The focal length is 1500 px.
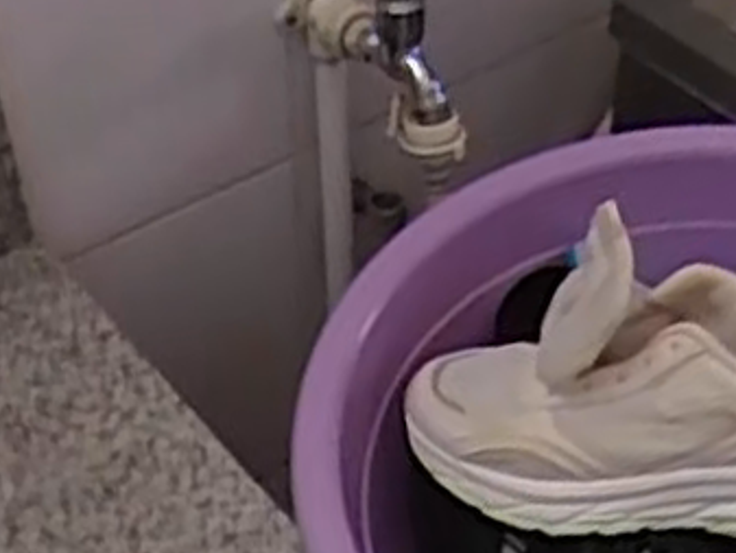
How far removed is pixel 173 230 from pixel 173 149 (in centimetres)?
6.6

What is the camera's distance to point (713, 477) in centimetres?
73.3

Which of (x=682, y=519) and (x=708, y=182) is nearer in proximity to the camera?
(x=682, y=519)

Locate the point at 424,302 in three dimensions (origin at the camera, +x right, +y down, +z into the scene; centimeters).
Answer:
(3.1, 1.5, 84.6)

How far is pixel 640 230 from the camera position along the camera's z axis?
34.62 inches

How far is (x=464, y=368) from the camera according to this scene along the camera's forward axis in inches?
31.63

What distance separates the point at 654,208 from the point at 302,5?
250 mm

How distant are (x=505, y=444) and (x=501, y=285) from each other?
0.129 metres

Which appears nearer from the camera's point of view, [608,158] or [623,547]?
[623,547]

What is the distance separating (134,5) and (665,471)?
1.776 ft

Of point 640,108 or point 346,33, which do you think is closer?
point 346,33

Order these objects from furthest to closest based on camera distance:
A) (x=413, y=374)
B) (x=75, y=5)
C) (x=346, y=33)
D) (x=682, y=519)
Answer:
1. (x=75, y=5)
2. (x=346, y=33)
3. (x=413, y=374)
4. (x=682, y=519)

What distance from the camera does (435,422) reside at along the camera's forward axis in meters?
0.788

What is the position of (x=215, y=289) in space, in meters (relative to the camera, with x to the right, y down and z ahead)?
(-0.108, 0.009, 1.059)

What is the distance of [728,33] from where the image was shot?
982 millimetres

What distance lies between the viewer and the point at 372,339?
829mm

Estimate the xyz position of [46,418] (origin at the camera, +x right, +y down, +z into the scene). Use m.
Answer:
(-0.170, 0.075, 0.790)

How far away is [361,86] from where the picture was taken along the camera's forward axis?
0.966 metres

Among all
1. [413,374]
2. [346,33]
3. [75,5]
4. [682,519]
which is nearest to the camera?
[682,519]

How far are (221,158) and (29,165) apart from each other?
13.0cm

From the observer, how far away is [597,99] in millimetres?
1192

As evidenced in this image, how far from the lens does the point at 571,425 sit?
760 mm

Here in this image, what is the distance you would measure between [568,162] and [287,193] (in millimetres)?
233
